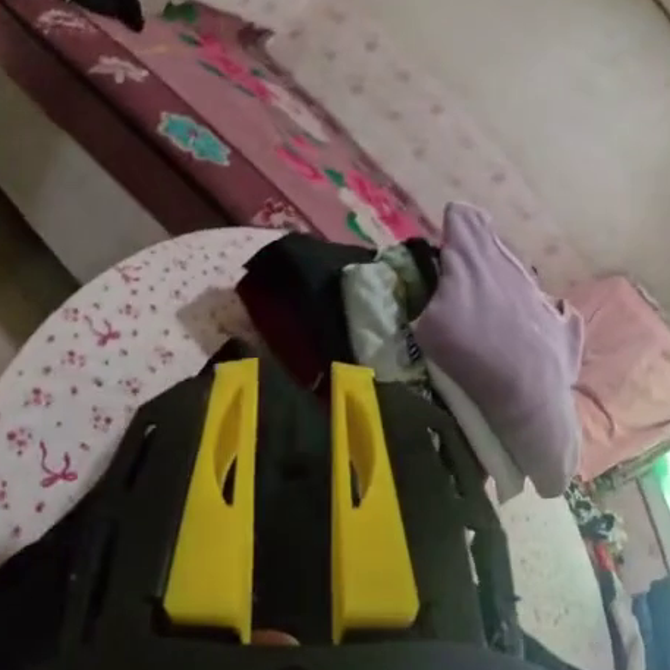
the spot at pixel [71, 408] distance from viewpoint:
24.9cm
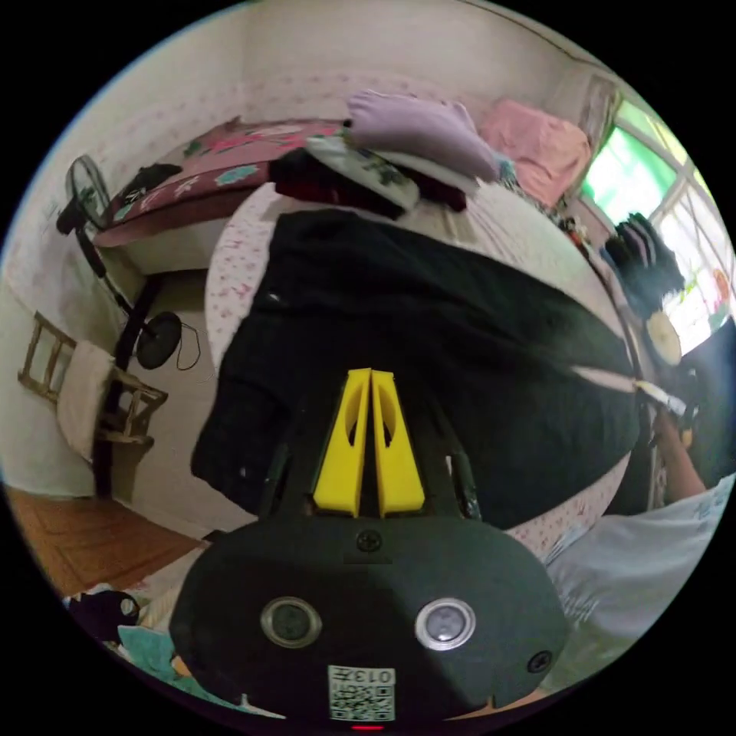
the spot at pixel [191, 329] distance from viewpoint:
100.7cm
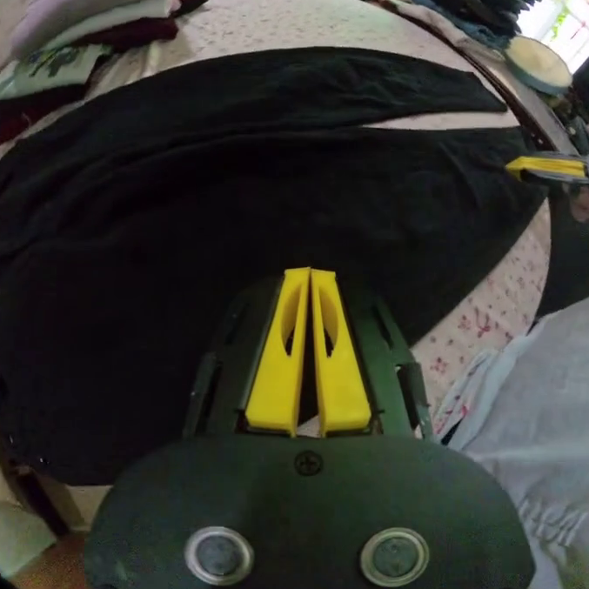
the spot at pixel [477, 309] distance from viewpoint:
23.1cm
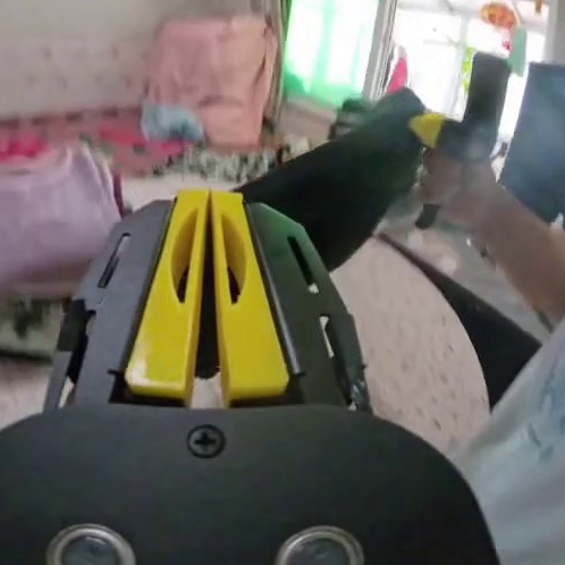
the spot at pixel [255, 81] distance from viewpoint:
190.6cm
